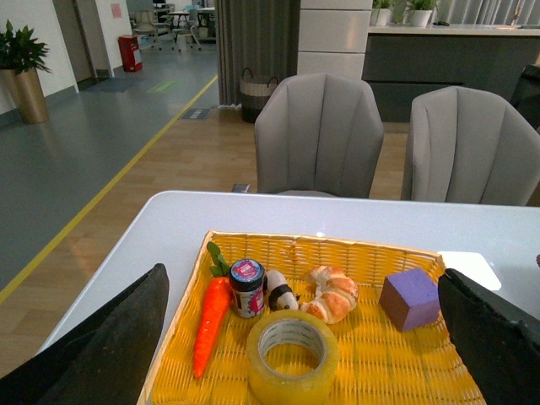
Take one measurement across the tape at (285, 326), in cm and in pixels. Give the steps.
True span ≈ 10.5 cm
Edges: (248, 357), (338, 357)
Span in the image = 338 − 248 = 90 px
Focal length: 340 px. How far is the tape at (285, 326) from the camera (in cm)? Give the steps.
Distance = focal length × true span ÷ span in the image = 340 × 10.5 ÷ 90 = 39.7 cm
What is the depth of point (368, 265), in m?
0.553
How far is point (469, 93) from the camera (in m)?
1.005
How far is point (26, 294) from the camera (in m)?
1.515
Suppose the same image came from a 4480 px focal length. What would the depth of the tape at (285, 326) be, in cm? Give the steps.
Distance = focal length × true span ÷ span in the image = 4480 × 10.5 ÷ 90 = 522.7 cm
